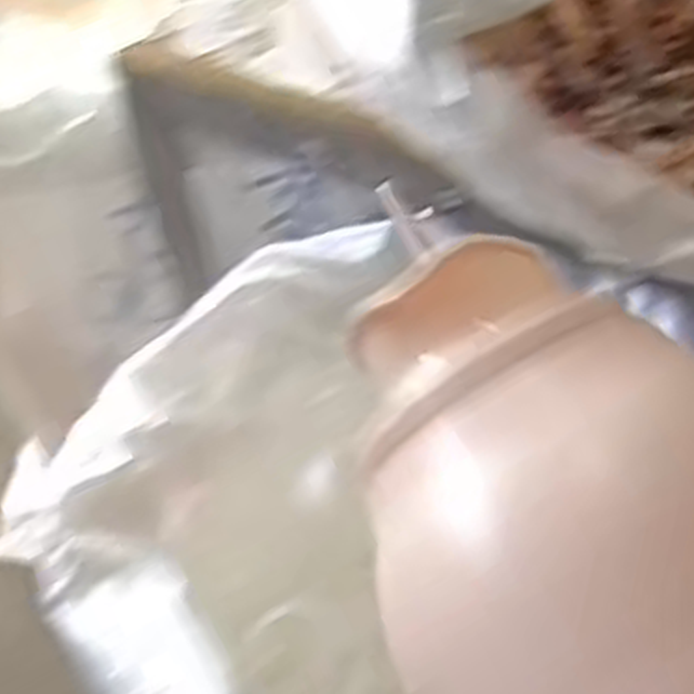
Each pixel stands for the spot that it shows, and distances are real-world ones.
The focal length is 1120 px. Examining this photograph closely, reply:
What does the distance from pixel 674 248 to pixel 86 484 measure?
0.978 ft

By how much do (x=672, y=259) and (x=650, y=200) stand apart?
0.102ft

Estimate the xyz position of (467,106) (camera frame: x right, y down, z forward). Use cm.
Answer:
(5.0, -9.9, 45.6)

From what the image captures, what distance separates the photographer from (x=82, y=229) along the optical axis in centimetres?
89.7

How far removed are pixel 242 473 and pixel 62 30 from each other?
1.644 feet

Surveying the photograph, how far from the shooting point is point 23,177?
0.876m

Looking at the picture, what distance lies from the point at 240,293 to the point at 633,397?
37.0cm

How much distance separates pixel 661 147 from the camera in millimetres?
559

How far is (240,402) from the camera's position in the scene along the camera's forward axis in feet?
2.139

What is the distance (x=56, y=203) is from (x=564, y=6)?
45.5cm

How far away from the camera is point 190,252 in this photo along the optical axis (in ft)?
2.878

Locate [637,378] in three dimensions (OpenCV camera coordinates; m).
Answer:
(0.078, 0.009, 0.297)

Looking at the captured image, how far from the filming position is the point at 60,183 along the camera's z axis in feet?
2.867

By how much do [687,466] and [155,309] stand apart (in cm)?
69.1

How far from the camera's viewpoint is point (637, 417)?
290mm

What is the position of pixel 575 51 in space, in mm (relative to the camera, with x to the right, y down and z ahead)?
(120, -156, 571)

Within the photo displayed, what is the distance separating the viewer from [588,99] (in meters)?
0.558

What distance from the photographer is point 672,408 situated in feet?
0.958
